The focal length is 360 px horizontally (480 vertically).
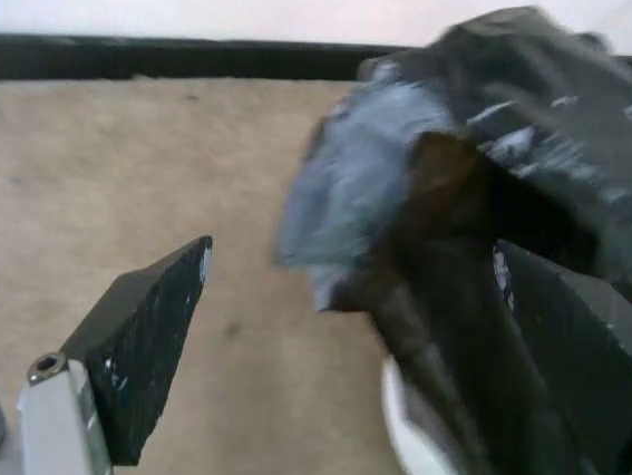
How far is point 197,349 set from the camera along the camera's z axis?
41.9cm

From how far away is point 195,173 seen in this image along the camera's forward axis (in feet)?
1.65

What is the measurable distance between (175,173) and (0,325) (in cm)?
22.7

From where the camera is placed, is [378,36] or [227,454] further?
[378,36]

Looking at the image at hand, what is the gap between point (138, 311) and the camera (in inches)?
3.39

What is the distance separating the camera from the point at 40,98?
0.49 m

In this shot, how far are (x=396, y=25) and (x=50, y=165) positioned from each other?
50.2 cm

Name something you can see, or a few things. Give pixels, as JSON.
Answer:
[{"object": "garbage bag", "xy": [469, 193]}]

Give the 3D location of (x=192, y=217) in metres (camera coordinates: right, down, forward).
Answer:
(-0.163, -0.019, 0.479)

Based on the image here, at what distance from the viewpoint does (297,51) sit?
556 millimetres

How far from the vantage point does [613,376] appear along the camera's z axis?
77 millimetres

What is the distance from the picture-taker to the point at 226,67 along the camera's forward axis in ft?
1.82

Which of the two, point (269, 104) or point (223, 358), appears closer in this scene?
point (223, 358)

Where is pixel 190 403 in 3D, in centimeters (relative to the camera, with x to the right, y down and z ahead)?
(-13.7, 13.6, 39.2)

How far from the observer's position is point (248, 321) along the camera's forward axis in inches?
17.47

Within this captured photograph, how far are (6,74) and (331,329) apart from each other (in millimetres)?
499

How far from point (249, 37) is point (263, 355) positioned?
13.41 inches

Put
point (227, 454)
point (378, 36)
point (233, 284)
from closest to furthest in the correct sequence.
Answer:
point (227, 454) → point (233, 284) → point (378, 36)
